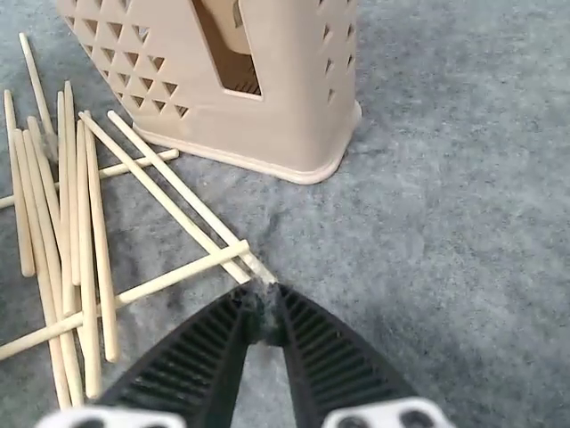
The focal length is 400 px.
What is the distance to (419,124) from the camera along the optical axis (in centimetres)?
22.3

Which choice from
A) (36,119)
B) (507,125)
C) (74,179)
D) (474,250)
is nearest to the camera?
(474,250)

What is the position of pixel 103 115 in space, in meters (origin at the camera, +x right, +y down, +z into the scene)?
(-0.129, -0.068, 0.275)

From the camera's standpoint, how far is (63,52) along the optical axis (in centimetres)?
32.4

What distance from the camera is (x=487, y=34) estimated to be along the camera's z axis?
10.59 inches

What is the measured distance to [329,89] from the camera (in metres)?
0.193

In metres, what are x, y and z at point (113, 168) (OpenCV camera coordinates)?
(-0.108, -0.028, 0.242)

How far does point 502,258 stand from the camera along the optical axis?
0.580 ft

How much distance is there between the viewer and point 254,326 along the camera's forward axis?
12.3 centimetres

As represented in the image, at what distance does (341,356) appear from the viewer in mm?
96

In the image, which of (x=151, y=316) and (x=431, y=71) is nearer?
(x=151, y=316)

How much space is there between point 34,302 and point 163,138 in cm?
11.6

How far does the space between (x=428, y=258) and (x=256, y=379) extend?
0.300 ft

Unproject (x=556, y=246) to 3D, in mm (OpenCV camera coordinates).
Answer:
(115, 14, 176)

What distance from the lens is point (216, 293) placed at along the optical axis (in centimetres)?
19.0

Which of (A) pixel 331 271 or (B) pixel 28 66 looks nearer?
(A) pixel 331 271

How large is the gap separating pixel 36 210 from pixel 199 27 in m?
0.148

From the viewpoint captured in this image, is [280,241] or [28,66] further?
[28,66]

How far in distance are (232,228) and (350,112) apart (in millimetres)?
93

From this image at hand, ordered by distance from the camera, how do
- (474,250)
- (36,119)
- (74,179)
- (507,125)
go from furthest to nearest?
(36,119)
(74,179)
(507,125)
(474,250)

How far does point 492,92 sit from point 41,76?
1.068 feet

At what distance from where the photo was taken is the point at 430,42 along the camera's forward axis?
0.273m

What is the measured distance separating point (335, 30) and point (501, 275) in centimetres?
12.8
